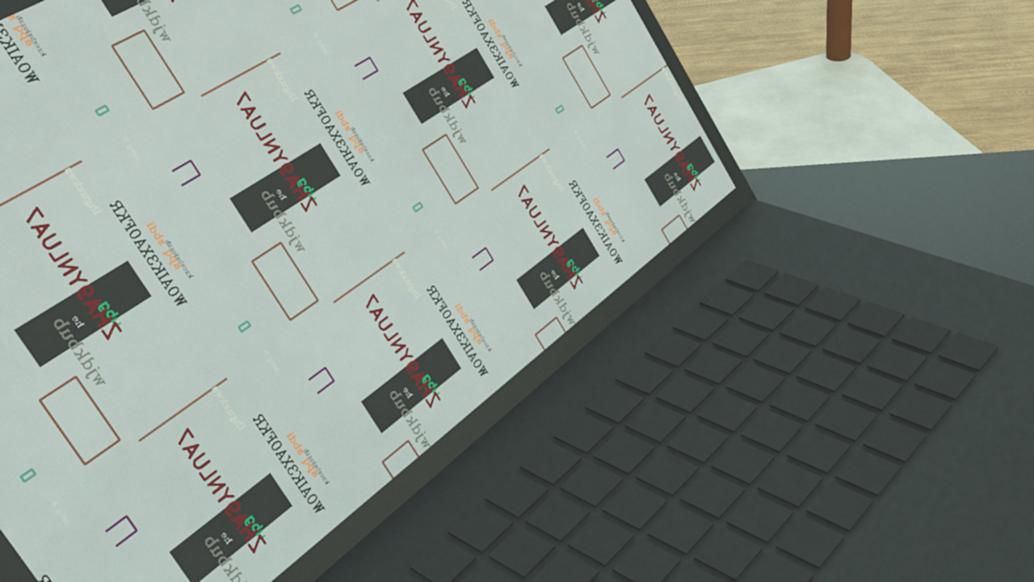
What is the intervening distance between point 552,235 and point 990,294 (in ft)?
0.576

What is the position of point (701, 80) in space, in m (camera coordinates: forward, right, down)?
(2.414, 0.355, -0.405)

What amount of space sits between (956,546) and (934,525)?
10 mm

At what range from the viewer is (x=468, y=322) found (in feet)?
1.561

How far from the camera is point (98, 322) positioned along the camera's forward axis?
397mm

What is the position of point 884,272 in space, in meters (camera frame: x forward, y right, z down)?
(0.518, 0.152, -0.008)

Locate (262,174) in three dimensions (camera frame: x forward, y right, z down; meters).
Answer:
(0.438, -0.089, -0.041)

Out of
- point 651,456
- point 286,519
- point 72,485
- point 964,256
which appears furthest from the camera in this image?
point 964,256

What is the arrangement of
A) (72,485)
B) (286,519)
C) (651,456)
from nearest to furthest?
(72,485) < (286,519) < (651,456)

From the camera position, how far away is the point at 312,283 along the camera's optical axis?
442 mm

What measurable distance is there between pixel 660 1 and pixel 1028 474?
95.16 inches

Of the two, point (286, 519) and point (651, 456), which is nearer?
point (286, 519)

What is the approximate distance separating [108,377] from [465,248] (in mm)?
145

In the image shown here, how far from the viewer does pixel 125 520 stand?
0.392m

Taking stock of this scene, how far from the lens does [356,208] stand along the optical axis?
0.457 meters

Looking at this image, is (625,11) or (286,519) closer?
(286,519)

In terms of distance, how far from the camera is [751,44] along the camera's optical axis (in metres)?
2.509

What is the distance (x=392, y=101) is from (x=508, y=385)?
0.117 metres

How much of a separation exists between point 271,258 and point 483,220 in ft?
0.298

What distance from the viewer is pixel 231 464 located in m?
0.414

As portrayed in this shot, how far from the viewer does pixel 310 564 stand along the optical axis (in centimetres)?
42.4

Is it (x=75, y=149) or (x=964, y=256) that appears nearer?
(x=75, y=149)

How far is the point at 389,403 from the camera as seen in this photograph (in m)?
0.451
